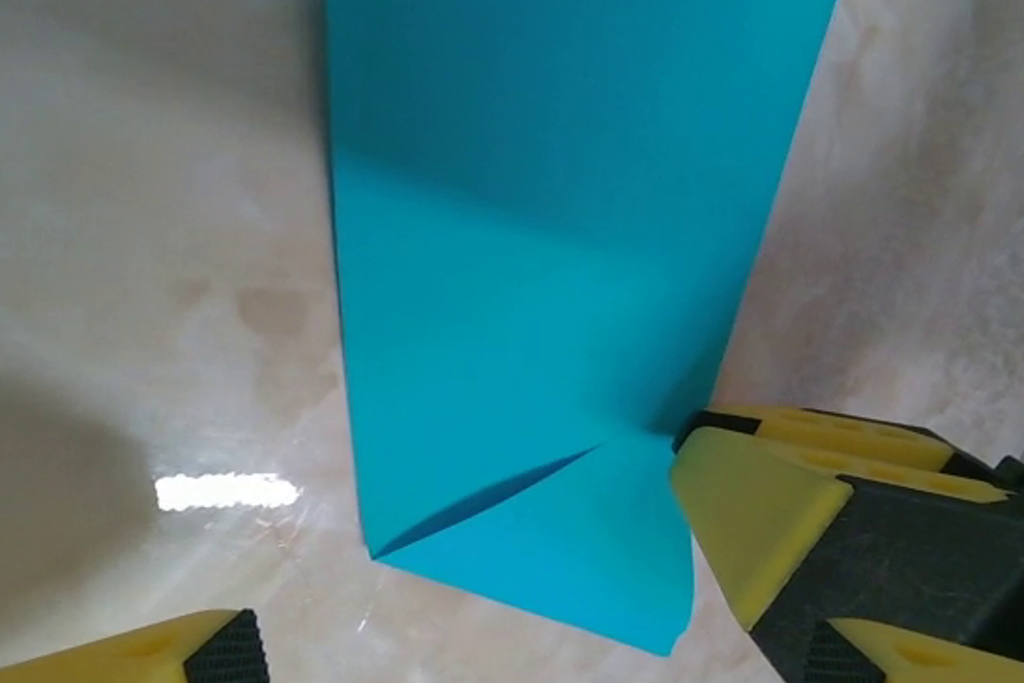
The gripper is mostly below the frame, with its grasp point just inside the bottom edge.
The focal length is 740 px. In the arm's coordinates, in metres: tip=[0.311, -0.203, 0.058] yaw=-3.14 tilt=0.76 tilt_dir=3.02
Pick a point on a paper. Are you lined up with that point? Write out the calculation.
Paper: pixel (564, 103)
Where the gripper would land if lowered vertically: (352, 491)
Offset right in the picture ≈ 0.044 m
Offset up in the picture ≈ 0.056 m
Picture right, in the arm's axes = (cos(yaw), sin(yaw)) = (cos(-3.14), sin(-3.14)) = (-1.000, -0.002)
Picture up, in the arm's axes = (-sin(yaw), cos(yaw)) = (0.002, -1.000)
Move = offset right × picture right + offset up × picture up = 0.044 × (-1.000, -0.002) + 0.056 × (0.002, -1.000) = (-0.044, -0.056) m
Target = tip + move = (0.311, -0.203) + (-0.044, -0.056) = (0.267, -0.259) m
Distance to move = √((-0.044)² + (-0.056)²) = 0.071 m
Lined up (within 0.02 m)? 0.071 ≥ 0.02, so no
